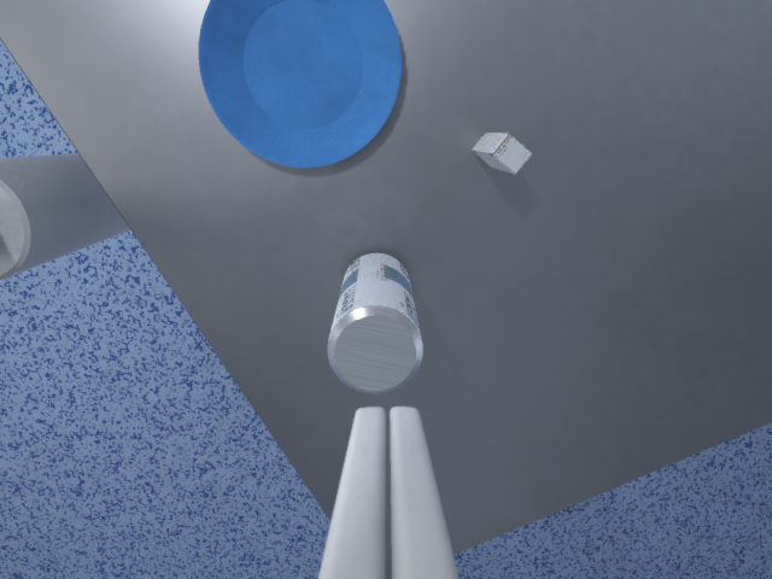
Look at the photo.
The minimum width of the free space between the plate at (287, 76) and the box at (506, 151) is 7 centimeters.
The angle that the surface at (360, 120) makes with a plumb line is 66 deg.
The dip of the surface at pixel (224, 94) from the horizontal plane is 25 deg.
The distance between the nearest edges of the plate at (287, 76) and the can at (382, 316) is 7 centimeters.
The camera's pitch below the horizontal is 73 deg.
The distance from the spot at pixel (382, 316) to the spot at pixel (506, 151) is 13 centimeters.
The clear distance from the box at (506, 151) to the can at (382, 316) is 10 centimeters.
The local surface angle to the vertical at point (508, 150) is 90 deg.
